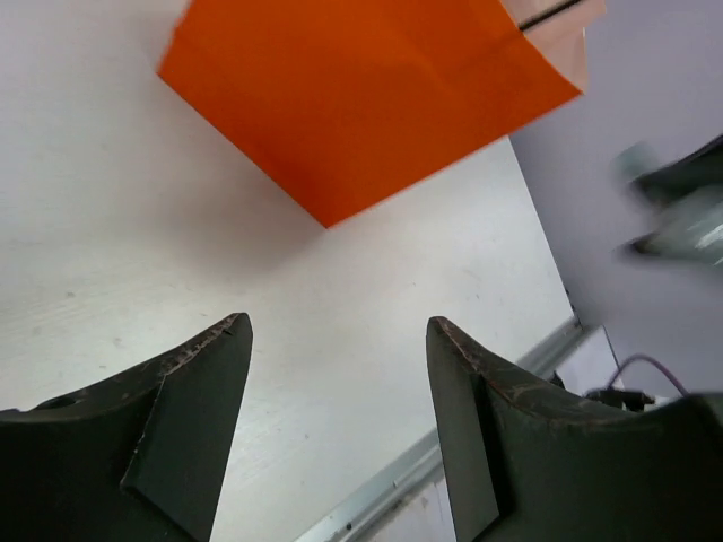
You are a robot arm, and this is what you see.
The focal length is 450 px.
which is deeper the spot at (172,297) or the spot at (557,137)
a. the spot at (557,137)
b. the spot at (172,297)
a
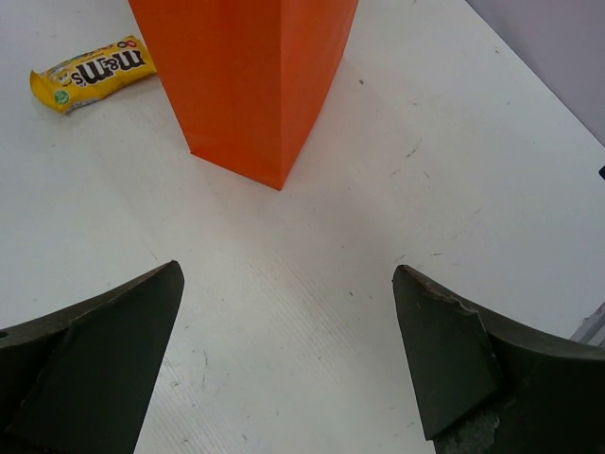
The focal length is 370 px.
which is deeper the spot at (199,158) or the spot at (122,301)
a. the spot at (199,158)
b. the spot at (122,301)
a
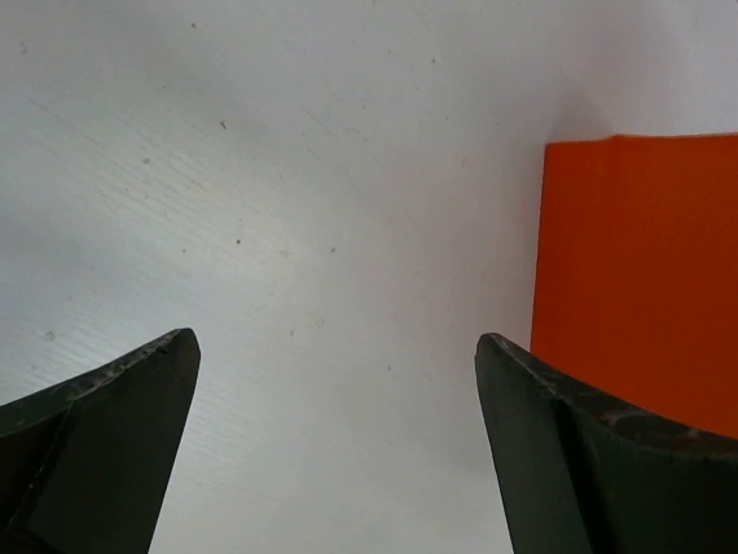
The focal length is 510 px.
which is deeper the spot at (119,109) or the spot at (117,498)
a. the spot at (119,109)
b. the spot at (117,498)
a
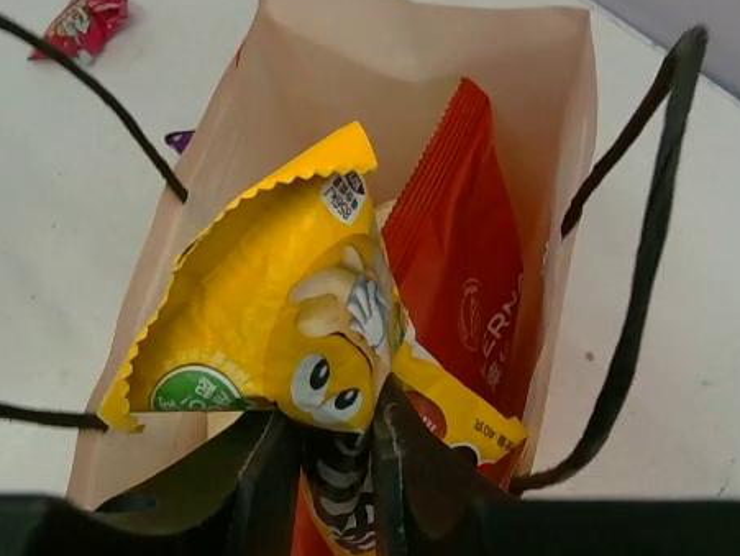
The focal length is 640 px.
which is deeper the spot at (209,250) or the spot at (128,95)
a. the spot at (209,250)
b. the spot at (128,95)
b
